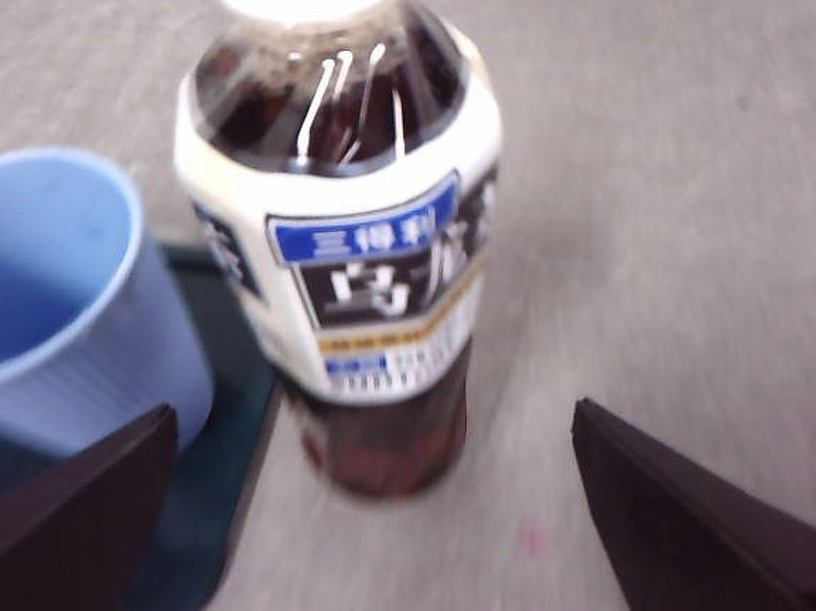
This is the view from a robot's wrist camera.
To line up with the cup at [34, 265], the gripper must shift left.
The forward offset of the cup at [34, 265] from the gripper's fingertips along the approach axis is 4 inches.
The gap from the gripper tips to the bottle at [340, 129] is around 2 inches.
